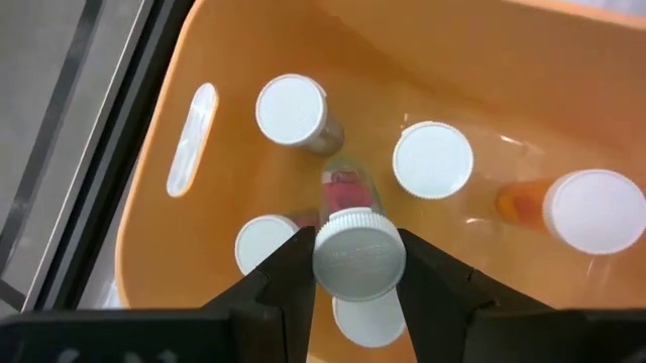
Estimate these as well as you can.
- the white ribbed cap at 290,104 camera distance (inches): 4.8
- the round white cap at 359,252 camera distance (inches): 3.6
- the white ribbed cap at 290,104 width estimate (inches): 1.1
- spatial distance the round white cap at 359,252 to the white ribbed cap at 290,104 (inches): 2.5
